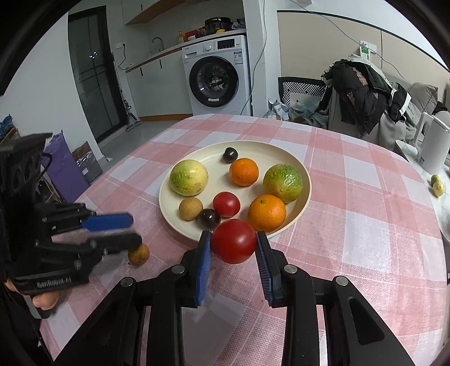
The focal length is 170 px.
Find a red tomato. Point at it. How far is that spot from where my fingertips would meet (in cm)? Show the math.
Where the fingertips would meet: pixel (234, 243), depth ~ 12.9 cm
Red tomato: pixel (233, 239), depth ~ 10.7 cm
Forward = object depth - fingertip depth = 10.7 - 12.9 = -2.2 cm
Right of the fingertips ~ -0.1 cm
Down from the fingertips ~ -0.9 cm
Straight-line distance = sqrt(forward**2 + right**2 + down**2) = sqrt((-2.2)**2 + (-0.1)**2 + (-0.9)**2) = 2.4 cm
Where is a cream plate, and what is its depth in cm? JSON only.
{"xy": [266, 155], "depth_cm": 27.0}
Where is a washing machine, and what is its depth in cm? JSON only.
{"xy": [216, 65], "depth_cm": 112.4}
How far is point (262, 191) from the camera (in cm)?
22.8
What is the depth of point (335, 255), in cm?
15.3
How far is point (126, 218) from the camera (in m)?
0.167
